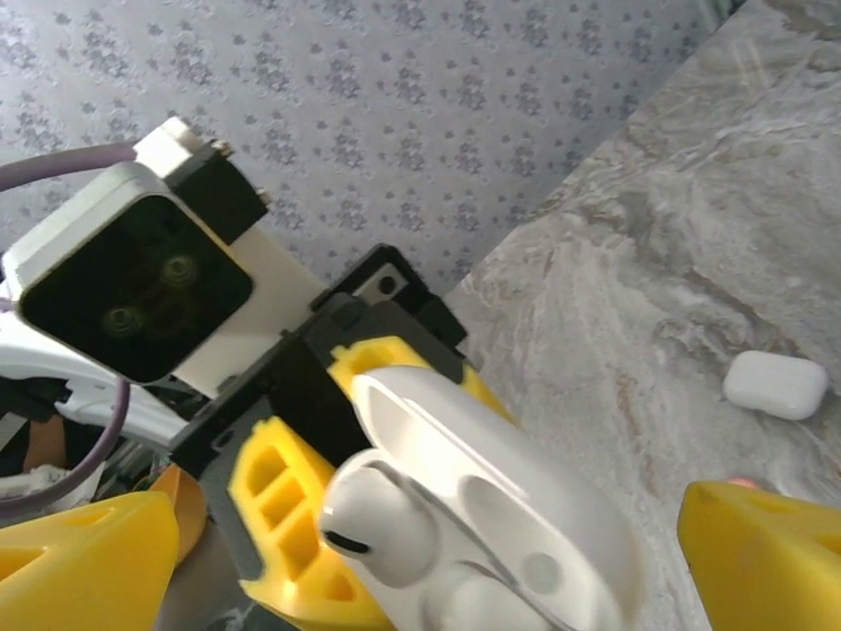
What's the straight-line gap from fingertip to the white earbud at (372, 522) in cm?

1.1 cm

